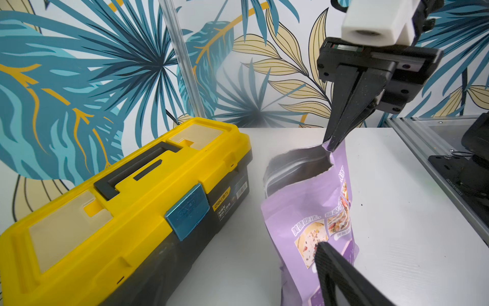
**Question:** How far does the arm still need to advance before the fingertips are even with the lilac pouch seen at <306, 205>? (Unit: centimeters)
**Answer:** 6.4 cm.

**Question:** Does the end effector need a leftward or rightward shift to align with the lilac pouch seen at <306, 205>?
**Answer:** Right.

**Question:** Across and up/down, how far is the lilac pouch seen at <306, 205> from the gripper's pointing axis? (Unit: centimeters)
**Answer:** Right by 6.0 cm, then down by 3.0 cm.

